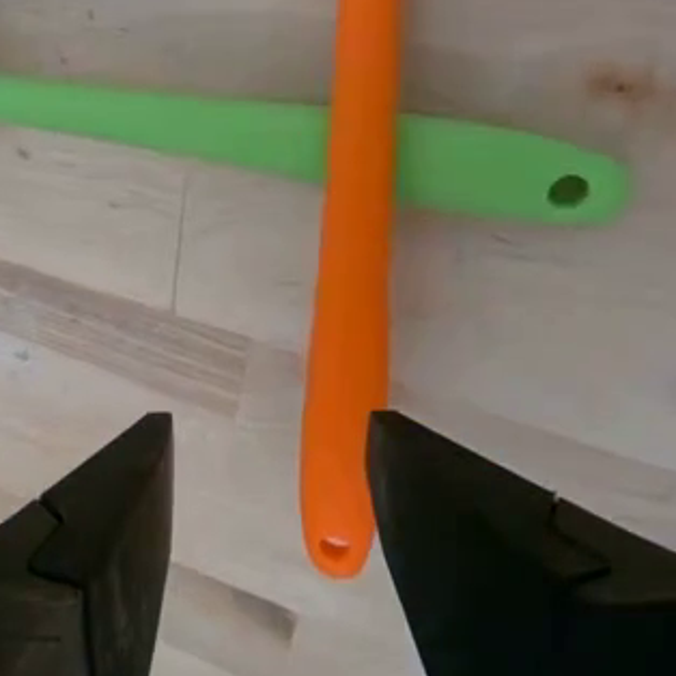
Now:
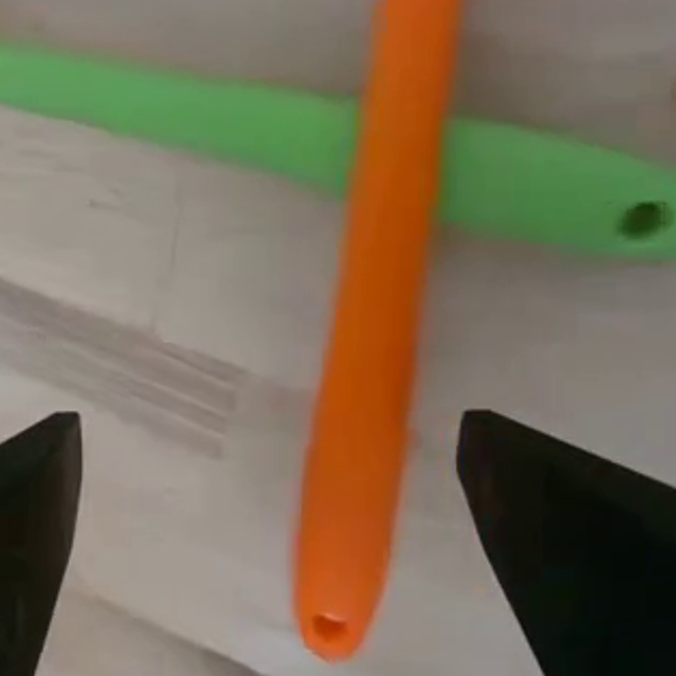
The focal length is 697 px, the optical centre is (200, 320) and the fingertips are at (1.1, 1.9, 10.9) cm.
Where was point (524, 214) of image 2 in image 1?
[470, 191]
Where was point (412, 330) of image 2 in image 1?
[380, 294]
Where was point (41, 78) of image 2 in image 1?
[65, 105]
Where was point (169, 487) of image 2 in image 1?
[194, 446]
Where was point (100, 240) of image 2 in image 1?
[121, 235]
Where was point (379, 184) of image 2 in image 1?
[346, 174]
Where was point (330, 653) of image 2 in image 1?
[338, 572]
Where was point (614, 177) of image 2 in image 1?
[542, 156]
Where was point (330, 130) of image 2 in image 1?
[306, 132]
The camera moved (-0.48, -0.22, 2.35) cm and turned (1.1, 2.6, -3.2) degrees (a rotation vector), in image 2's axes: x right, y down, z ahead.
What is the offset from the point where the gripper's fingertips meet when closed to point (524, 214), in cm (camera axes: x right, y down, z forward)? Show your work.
In image 1: (470, 191)
Lens distortion: small
Corrected for the turn = (470, 191) rotated by (-1.1, -2.6, 3.2) degrees = (440, 221)
Disparity in x = 440 - 524 = -84 px
Pixels from centre = 440 - 200 = 240 px
Depth = (focal length * move right - pixels from centre * move ahead) / disparity = (697 * (-0.48) - 240 * 2.35) / (-84) = (-334.56 - 564) / (-84) = -898.56 / (-84) = 10.7 cm
Right of the camera = (x - centre x) * depth / focal length = (524 - 200) * 10.7 / 697 = 5.0 cm
Down from the camera = (y - centre y) * depth / focal length = (214 - 320) * 10.7 / 697 = -1.6 cm
From the fingertips = (right, down, depth) - fingertips = (5.0, -1.6, 10.7) - (1.1, 1.9, 10.9) = (3.9, -3.5, -0.2) cm
Is that point where the fingertips would close? no
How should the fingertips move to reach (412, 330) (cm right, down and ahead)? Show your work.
In image 1: (380, 294)
Lens distortion: small
Corrected for the turn = (380, 294) rotated by (-1.1, -2.6, 3.2) degrees = (347, 317)
Disparity in x = 347 - 412 = -65 px
Pixels from centre = 347 - 200 = 147 px
Depth = (focal length * move right - pixels from centre * move ahead) / disparity = (697 * (-0.48) - 147 * 2.35) / (-65) = (-334.56 - 345.45) / (-65) = -680.01 / (-65) = 10.5 cm
Right of the camera = (x - centre x) * depth / focal length = (412 - 200) * 10.5 / 697 = 3.2 cm
Down from the camera = (y - centre y) * depth / focal length = (330 - 320) * 10.5 / 697 = 0.2 cm
From the fingertips = (right, down, depth) - fingertips = (3.2, 0.2, 10.5) - (1.1, 1.9, 10.9) = (2.1, -1.7, -0.4) cm
Is that point where the fingertips would close? maybe
